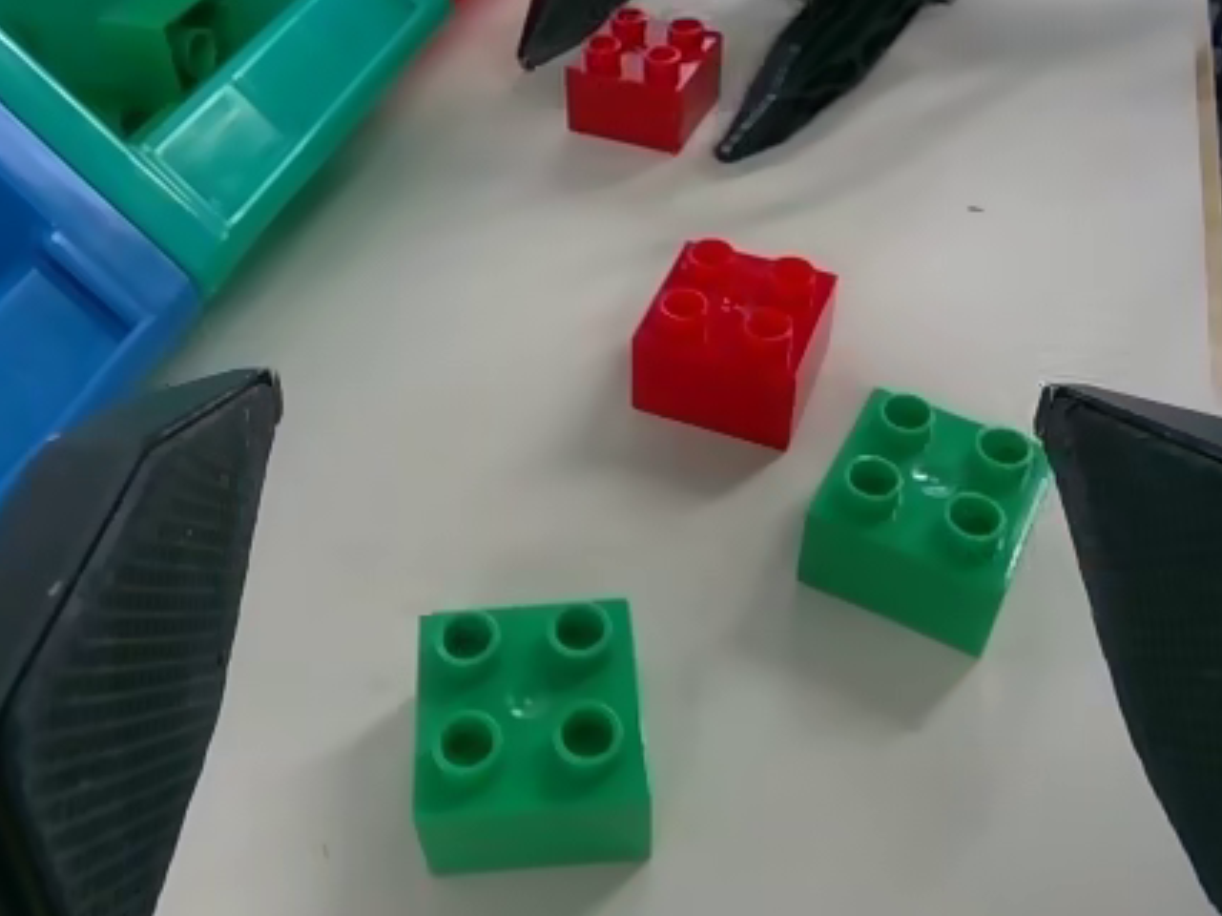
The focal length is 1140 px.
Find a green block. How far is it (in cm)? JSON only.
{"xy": [533, 777], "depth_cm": 15.1}
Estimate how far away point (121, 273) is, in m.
0.200
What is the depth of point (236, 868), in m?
0.161
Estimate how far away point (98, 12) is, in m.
0.318
